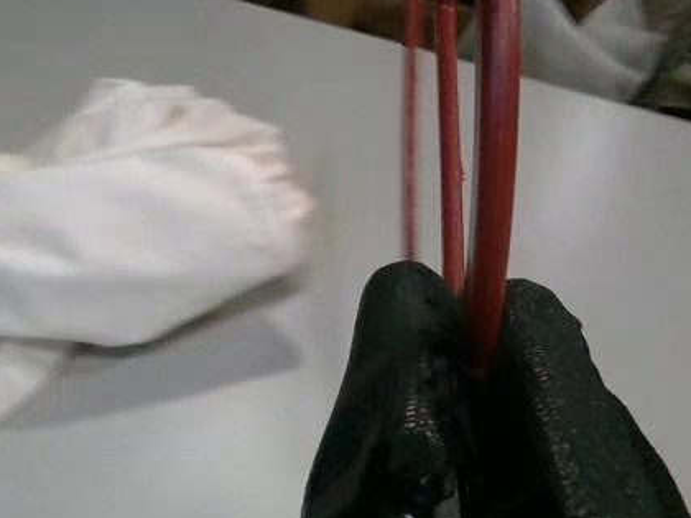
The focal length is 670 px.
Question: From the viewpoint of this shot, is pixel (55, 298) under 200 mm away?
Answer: No

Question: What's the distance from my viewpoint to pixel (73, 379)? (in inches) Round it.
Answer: 11 in

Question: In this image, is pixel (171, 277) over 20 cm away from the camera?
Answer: Yes

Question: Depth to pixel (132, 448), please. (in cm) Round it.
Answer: 26 cm

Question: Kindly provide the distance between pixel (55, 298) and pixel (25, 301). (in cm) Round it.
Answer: 1 cm

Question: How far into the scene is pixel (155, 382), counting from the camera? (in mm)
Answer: 287 mm

